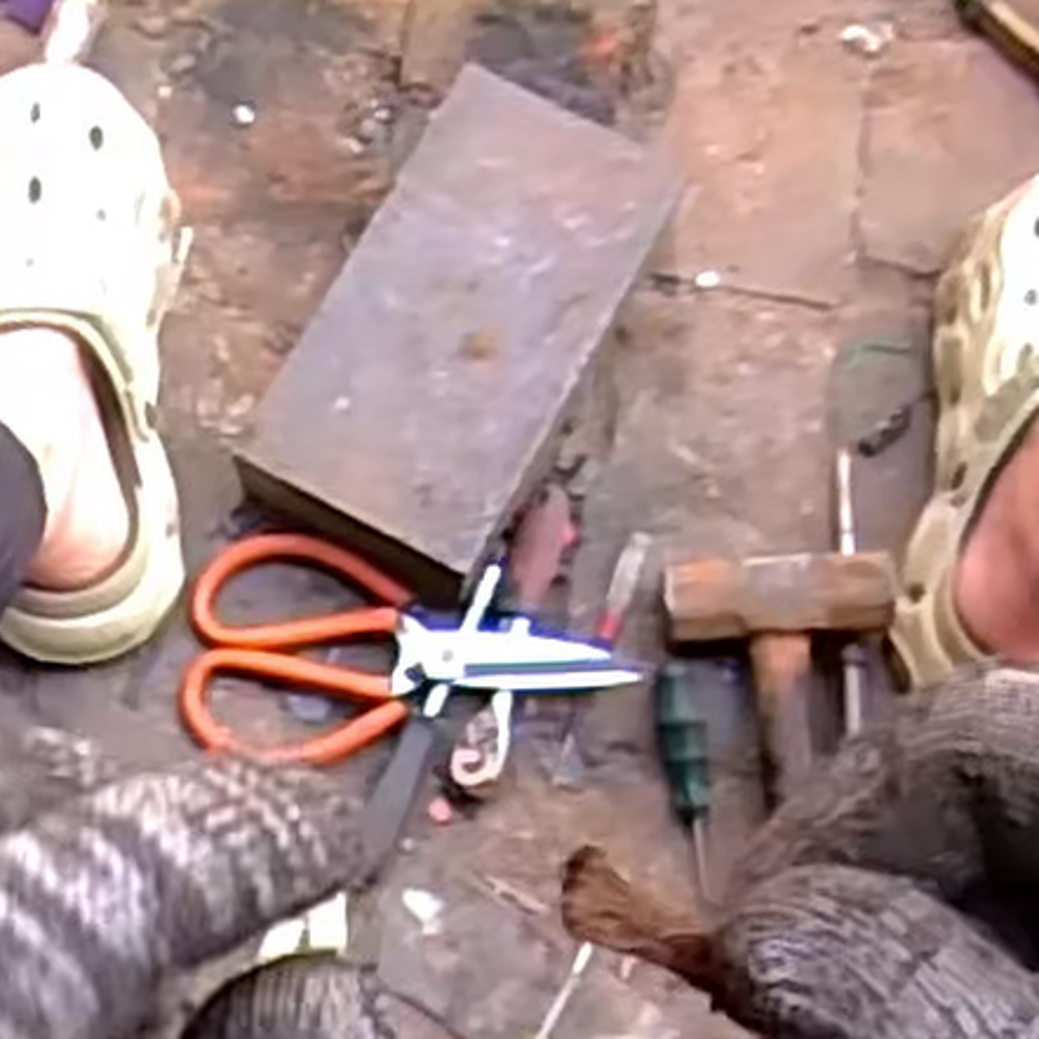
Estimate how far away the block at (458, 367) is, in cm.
78.2
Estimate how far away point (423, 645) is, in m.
0.76
